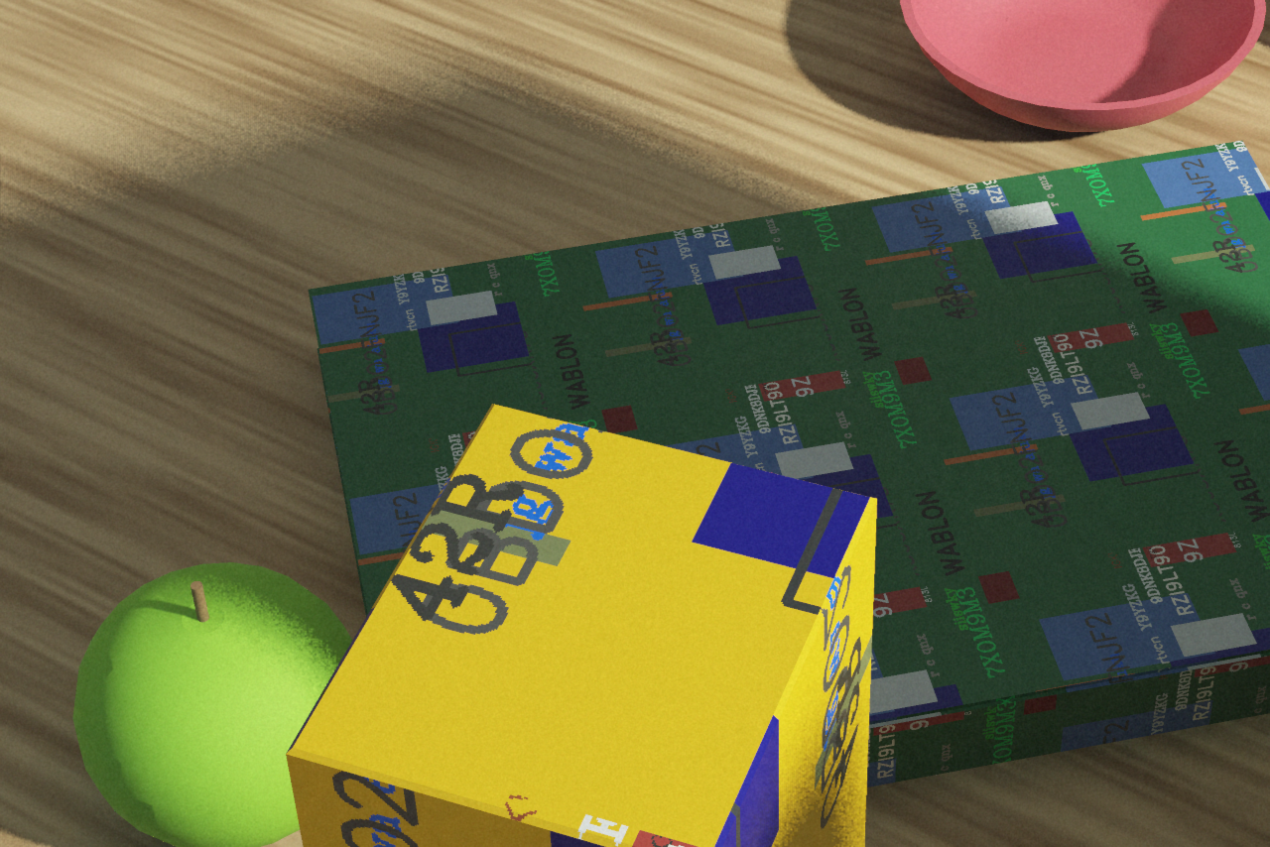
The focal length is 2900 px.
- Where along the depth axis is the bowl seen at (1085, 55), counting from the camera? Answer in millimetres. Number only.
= 825
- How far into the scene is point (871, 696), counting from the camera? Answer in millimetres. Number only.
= 636
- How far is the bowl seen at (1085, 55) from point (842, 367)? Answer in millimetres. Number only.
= 165
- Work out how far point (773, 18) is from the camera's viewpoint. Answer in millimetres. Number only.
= 848
